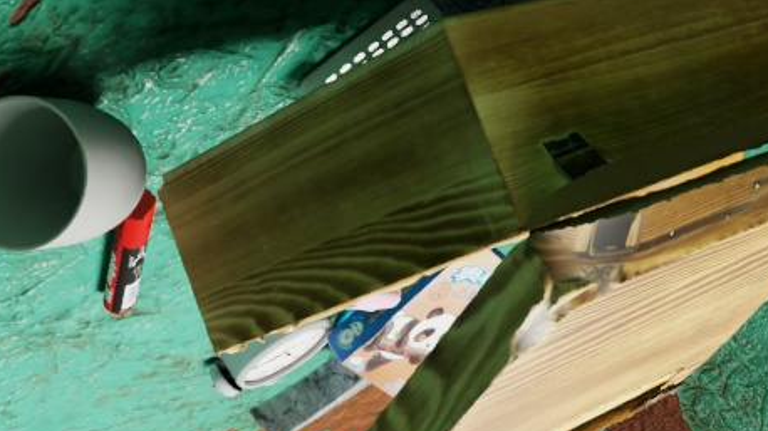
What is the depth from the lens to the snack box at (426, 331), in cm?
126.8
